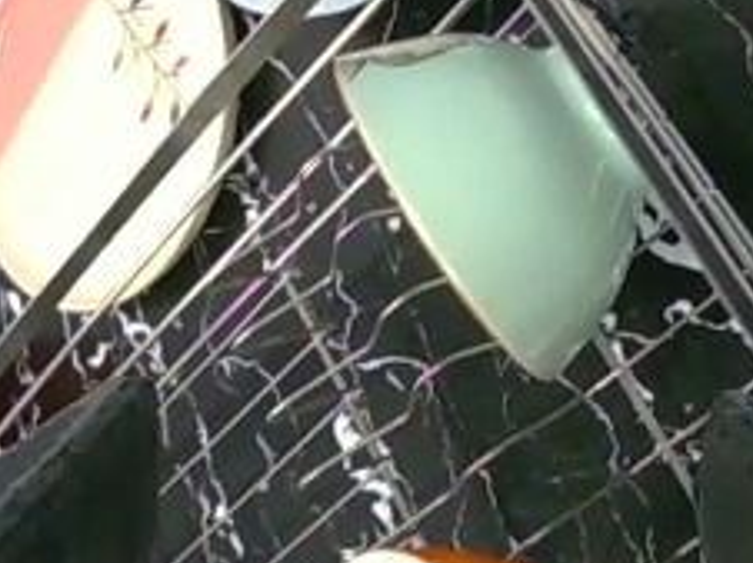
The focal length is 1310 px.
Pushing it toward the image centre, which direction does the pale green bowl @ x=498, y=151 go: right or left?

Left.

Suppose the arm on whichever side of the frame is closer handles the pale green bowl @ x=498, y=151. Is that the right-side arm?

Yes.

